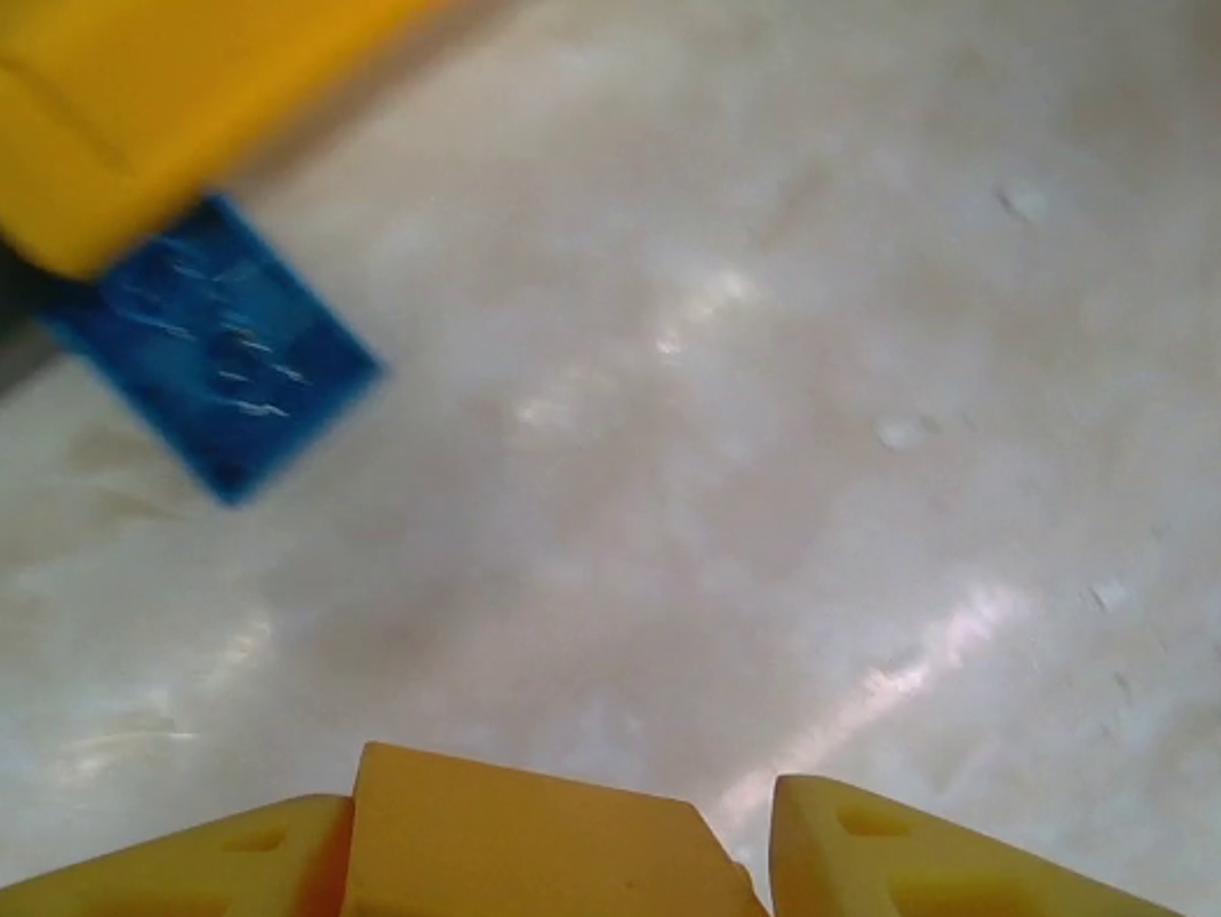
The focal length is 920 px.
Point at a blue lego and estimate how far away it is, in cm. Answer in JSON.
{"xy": [217, 342], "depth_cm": 13.5}
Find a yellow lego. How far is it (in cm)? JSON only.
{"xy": [73, 80], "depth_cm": 10.8}
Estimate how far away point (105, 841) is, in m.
0.156
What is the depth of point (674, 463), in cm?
16.6
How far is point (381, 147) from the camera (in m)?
0.157
